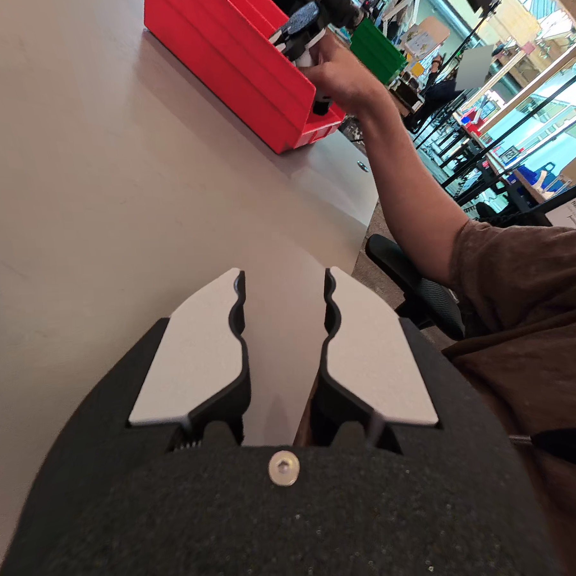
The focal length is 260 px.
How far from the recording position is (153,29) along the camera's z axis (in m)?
0.370

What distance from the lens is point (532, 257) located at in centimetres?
34.3

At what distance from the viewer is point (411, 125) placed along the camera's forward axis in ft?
9.999

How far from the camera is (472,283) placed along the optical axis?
0.413 meters

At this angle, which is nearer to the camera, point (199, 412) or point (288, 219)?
point (199, 412)

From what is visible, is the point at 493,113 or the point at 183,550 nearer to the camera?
the point at 183,550

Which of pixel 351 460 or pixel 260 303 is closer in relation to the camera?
pixel 351 460

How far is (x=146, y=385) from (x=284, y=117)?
393 millimetres

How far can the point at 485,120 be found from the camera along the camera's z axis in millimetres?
4831

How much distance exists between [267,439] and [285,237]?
0.210m

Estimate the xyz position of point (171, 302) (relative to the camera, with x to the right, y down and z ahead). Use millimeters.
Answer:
(-88, 11, 192)

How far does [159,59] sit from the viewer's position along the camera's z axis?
13.93 inches

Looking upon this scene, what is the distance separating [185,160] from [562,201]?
2.318 ft

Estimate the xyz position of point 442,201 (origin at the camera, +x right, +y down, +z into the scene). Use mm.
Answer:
(250, -140, 418)

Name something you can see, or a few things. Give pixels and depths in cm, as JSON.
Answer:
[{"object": "pale grey table", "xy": [80, 181], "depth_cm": 20.2}]

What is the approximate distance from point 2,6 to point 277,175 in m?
0.308

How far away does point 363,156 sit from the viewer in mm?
637

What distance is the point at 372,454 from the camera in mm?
51
